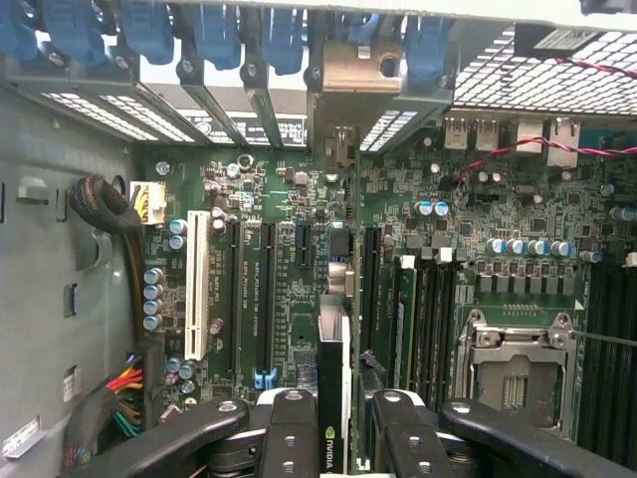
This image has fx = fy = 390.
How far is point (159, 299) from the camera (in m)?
0.233
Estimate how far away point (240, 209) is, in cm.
23.4
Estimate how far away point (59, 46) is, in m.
0.111
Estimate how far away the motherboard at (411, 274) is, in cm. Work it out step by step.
Actual size ≈ 27.3 cm
Endpoints: (145, 255), (588, 288)
Size in pixels = sqrt((588 - 145)^2 + (288 - 255)^2) = 444 px
Depth = focal length * actual size / size in pixels = 390 * 27.3 / 444 = 24.0 cm
